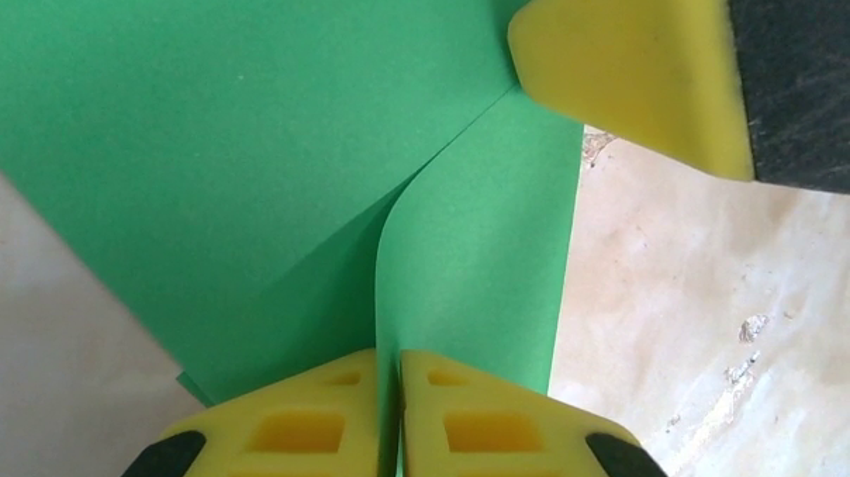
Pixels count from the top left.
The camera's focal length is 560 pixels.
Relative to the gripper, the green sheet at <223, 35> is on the left.
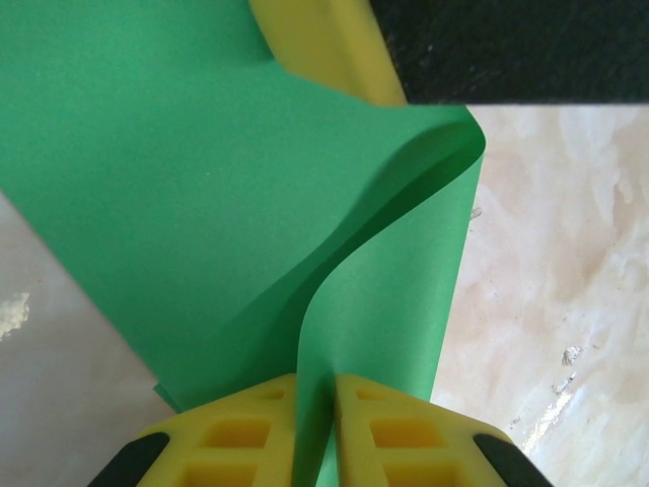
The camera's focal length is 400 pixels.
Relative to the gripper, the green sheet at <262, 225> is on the left.
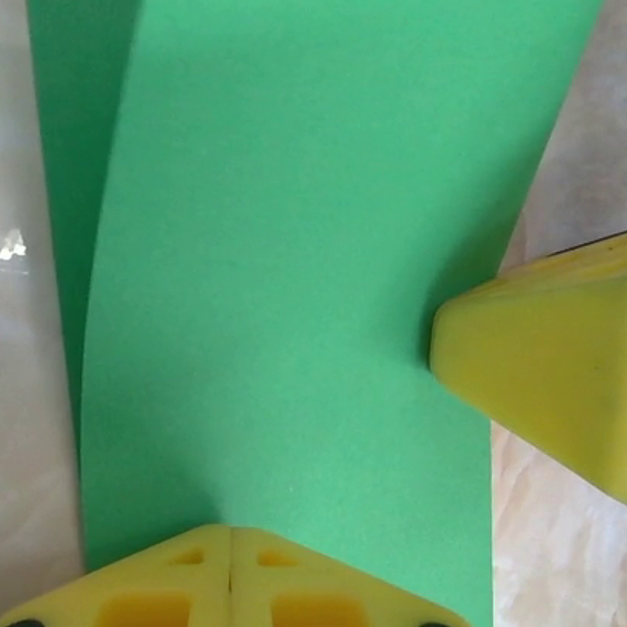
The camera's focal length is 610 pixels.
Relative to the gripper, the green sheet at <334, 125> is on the right.
